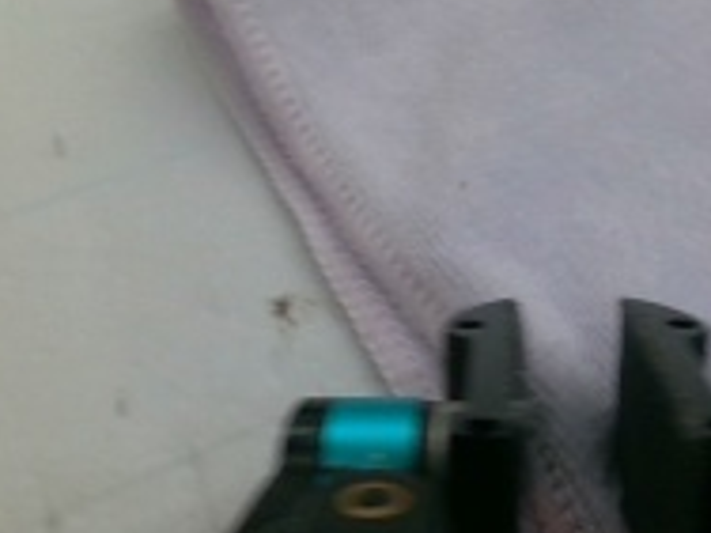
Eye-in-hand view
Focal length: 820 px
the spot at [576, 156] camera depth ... 12.9 centimeters
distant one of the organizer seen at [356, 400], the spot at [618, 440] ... not visible
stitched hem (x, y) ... [312, 228]
